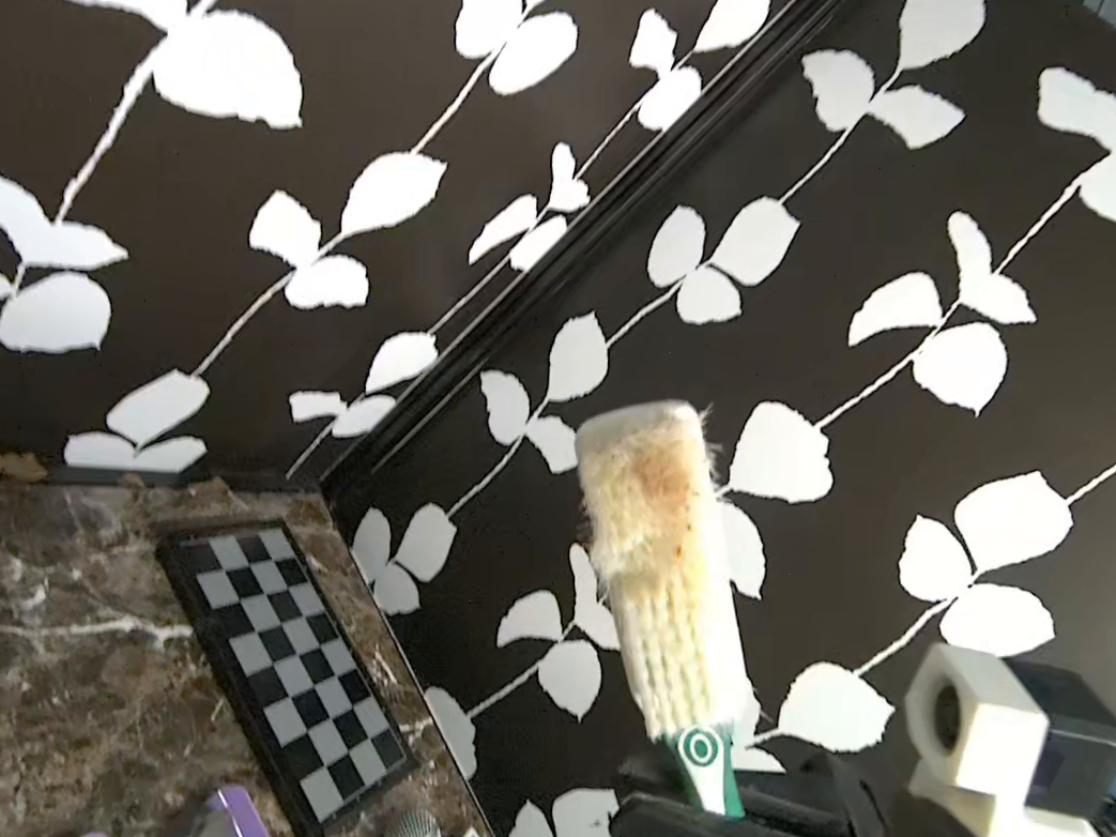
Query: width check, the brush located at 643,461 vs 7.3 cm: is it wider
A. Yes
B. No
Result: B
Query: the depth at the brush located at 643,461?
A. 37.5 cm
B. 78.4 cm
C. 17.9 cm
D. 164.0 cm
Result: C
